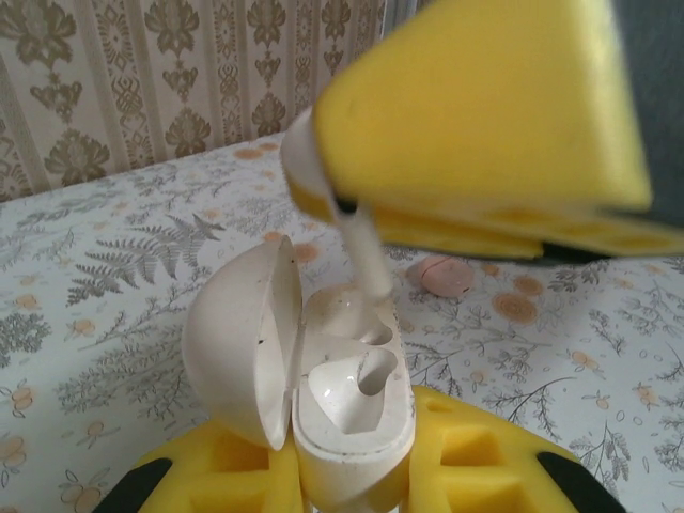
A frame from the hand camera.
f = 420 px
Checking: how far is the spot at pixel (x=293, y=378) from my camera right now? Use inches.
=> 2.8 inches
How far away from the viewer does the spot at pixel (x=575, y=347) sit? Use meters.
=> 0.338 meters
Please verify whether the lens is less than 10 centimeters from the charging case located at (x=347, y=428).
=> yes
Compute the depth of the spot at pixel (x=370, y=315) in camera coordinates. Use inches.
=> 3.3 inches
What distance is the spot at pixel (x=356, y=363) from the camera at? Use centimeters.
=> 7.3 centimeters
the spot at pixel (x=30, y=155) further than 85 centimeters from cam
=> no
